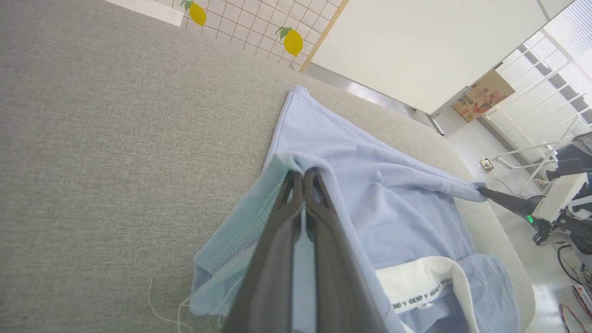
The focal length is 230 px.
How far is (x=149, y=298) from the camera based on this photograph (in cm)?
14.1

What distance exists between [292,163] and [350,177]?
19.5 cm

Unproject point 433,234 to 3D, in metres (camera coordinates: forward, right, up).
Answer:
(0.292, 0.181, -0.101)

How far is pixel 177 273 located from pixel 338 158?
0.21 meters

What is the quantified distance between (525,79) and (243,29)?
3.55 meters

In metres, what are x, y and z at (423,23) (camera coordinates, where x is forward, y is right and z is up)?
(1.063, 0.616, 0.647)

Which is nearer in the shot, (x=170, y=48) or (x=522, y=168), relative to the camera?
(x=170, y=48)

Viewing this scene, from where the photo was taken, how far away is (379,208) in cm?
26.3

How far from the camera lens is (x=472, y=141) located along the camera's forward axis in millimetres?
2197

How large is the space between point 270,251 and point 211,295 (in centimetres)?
11.3

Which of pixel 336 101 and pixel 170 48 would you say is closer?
pixel 170 48

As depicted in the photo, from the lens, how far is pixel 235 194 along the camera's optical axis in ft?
0.68

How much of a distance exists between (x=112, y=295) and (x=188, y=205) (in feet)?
0.24

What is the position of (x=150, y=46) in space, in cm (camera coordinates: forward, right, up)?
(26.0, -17.0, 13.1)

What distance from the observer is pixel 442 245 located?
293 mm

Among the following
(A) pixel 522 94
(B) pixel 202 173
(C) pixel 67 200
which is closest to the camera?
(C) pixel 67 200

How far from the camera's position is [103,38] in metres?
0.23

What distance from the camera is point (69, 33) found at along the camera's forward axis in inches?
8.41

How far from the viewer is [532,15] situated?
1.09 metres

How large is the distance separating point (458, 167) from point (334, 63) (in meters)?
0.83

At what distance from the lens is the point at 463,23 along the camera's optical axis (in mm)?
1091

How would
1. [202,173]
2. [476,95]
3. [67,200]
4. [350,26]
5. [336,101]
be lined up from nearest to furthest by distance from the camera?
[67,200] < [202,173] < [336,101] < [350,26] < [476,95]

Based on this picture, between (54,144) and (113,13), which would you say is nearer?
(54,144)
